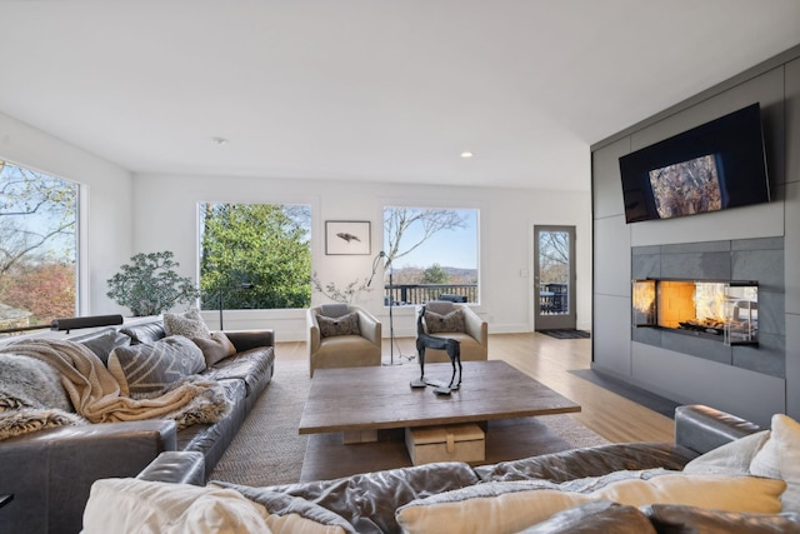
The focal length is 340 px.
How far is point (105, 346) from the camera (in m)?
2.127
